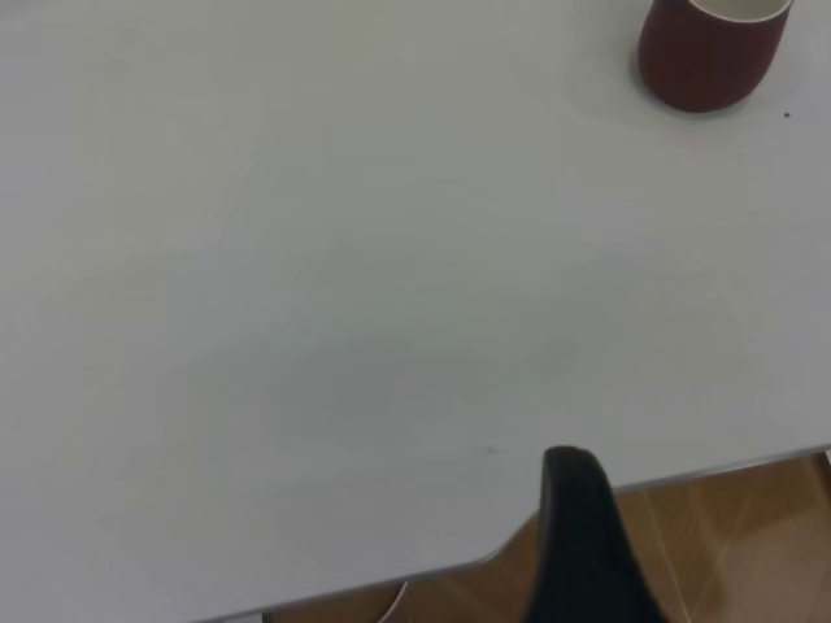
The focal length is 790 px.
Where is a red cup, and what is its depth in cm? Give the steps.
Pixel: (713, 49)
Edge pixels: (638, 56), (774, 56)
Size in pixels = 774 - 638 = 136 px
Real size: about 9.5 cm
Depth = focal length * real size / size in pixels = 790 * 9.5 / 136 = 55.2 cm
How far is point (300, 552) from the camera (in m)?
0.461
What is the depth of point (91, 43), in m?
0.625
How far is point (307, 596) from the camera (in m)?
0.451
